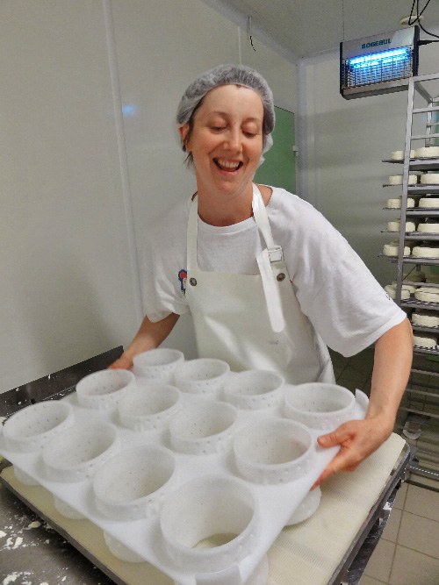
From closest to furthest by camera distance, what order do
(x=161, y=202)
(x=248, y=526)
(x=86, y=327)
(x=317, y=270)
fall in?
(x=248, y=526) < (x=317, y=270) < (x=86, y=327) < (x=161, y=202)

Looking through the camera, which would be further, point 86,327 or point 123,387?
point 86,327

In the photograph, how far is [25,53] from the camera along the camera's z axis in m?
1.23

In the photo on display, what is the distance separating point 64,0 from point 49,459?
1.52 m

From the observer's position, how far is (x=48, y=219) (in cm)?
134

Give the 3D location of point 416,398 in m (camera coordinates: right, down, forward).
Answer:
(1.51, 0.81, 2.92)

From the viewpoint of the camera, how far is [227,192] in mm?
1014

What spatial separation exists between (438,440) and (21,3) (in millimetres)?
3012

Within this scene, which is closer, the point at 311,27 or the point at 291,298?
the point at 291,298

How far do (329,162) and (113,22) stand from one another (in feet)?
8.14

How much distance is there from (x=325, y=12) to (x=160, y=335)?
2.55 metres

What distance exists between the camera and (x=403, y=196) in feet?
7.12

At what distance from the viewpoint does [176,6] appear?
1.94 meters

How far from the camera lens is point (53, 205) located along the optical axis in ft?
4.45

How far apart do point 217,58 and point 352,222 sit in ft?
6.42

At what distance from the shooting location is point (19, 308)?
127cm

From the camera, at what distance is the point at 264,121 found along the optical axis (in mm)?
1121

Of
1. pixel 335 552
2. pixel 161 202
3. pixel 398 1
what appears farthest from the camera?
pixel 398 1

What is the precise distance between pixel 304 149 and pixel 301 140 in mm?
84

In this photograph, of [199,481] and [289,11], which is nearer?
[199,481]

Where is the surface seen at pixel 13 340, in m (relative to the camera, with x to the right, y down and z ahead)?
(-0.68, 0.16, 1.25)

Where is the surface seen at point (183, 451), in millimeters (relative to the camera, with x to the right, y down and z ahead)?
(-70, 306, 736)

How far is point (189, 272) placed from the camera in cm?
117
